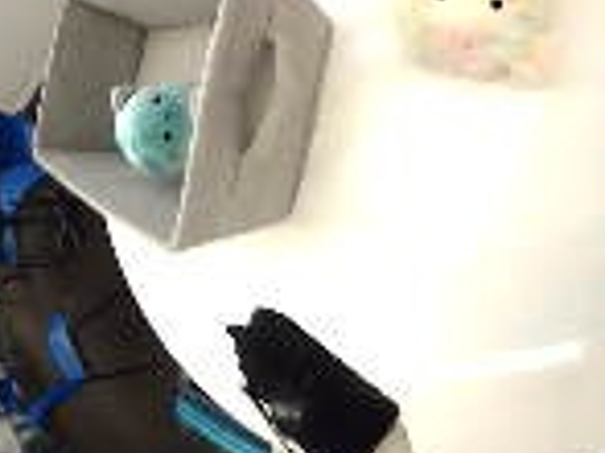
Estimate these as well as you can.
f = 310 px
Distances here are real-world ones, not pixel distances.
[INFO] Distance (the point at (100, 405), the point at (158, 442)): 0.87 m
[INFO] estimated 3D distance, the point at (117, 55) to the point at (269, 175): 0.34 m
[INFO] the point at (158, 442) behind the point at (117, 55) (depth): 1.62 m
